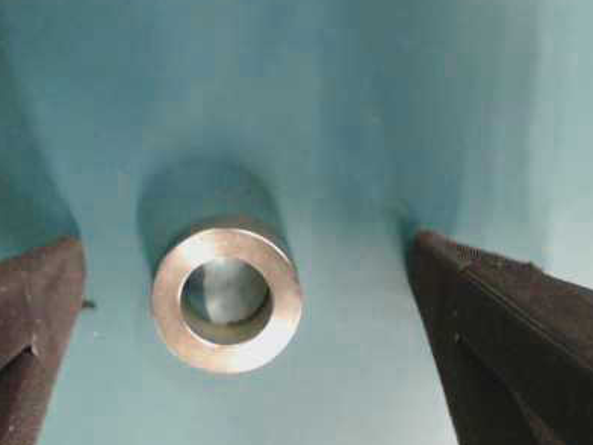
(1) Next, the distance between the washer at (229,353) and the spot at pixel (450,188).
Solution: about 1.8 inches
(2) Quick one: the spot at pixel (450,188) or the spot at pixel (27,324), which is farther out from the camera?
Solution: the spot at pixel (450,188)
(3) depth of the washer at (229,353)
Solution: about 6.2 inches
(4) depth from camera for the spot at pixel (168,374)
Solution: about 6.7 inches
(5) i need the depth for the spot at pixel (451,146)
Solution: about 6.4 inches
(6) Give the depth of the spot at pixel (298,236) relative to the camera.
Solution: about 6.5 inches
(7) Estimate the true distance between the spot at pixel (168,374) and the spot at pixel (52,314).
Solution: about 1.0 inches
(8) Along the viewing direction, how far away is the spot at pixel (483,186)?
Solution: about 6.5 inches
